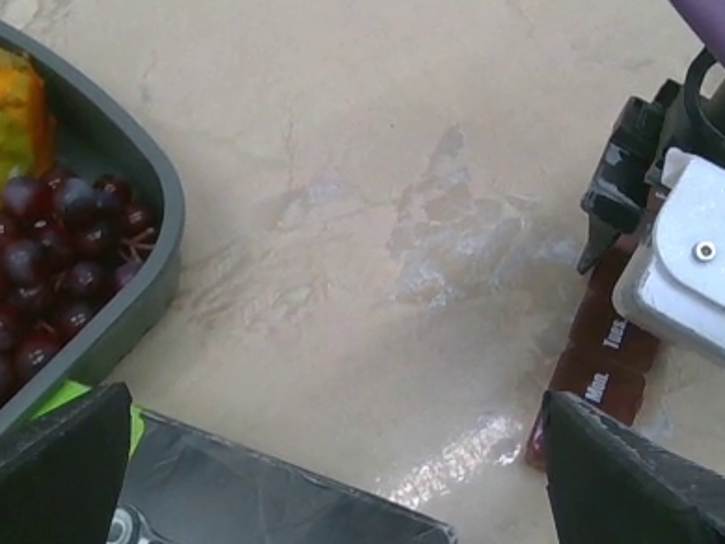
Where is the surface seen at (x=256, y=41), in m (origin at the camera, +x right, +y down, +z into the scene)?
(-0.067, -0.146, 0.465)

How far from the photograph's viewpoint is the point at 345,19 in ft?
1.54

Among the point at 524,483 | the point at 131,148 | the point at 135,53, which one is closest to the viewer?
the point at 524,483

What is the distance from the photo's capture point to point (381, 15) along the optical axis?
0.47m

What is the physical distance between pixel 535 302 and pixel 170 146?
229 mm

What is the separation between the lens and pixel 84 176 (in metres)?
0.41

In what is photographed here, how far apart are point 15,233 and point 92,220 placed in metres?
0.03

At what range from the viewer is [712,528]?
3.05 inches

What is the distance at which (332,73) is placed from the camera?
0.45m

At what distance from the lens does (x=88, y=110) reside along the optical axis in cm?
37.9

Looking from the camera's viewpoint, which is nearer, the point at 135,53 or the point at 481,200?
the point at 481,200

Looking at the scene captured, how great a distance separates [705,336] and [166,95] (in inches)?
14.03

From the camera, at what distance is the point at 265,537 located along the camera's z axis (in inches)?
10.86

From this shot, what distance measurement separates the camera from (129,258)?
1.190 ft

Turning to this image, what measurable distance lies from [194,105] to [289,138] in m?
0.07

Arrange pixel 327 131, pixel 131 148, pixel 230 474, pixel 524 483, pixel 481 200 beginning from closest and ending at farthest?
pixel 230 474 → pixel 524 483 → pixel 131 148 → pixel 481 200 → pixel 327 131

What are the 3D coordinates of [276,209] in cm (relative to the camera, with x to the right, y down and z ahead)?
(-4.8, -3.5, 40.7)

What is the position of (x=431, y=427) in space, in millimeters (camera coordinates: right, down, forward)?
(33, 74, 346)

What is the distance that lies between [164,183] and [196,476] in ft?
0.45

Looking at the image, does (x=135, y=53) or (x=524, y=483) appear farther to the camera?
(x=135, y=53)

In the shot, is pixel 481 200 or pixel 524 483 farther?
pixel 481 200

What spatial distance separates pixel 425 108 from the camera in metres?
0.43
